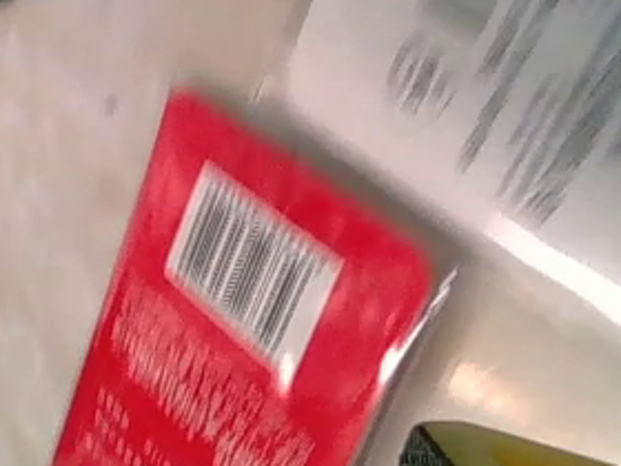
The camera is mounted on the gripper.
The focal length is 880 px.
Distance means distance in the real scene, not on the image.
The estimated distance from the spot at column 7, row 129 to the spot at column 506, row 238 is 6.0 in.
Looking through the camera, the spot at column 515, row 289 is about 6.5 in away.
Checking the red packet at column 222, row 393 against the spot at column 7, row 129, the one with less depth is the red packet at column 222, row 393.
